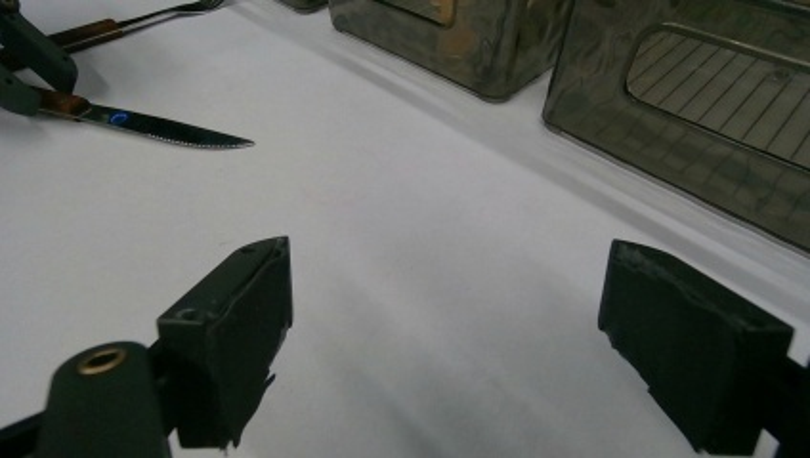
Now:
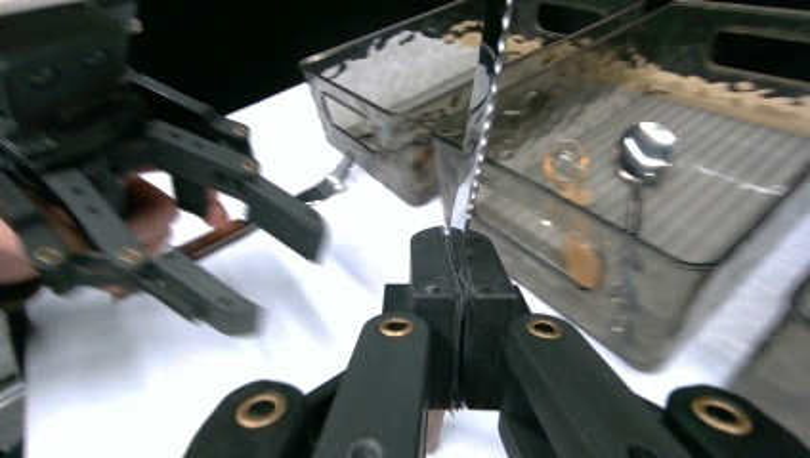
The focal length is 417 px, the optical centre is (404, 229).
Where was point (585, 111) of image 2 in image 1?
out of view
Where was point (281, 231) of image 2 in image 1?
moved
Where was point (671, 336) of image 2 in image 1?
[512, 51]
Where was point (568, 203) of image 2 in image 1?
out of view
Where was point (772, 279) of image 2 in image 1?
hidden
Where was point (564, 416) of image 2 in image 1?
on the gripper
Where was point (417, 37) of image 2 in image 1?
out of view
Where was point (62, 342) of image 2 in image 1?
out of view
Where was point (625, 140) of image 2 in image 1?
out of view
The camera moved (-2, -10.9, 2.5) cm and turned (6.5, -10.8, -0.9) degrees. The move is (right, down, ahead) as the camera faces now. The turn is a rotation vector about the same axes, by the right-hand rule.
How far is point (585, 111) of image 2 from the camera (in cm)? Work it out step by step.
Match in image 1: out of view, so can't triangulate
Depth ≈ 33.0 cm
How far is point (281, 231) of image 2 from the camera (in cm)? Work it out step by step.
Match in image 1: it moved, so can't triangulate
Depth ≈ 18.3 cm
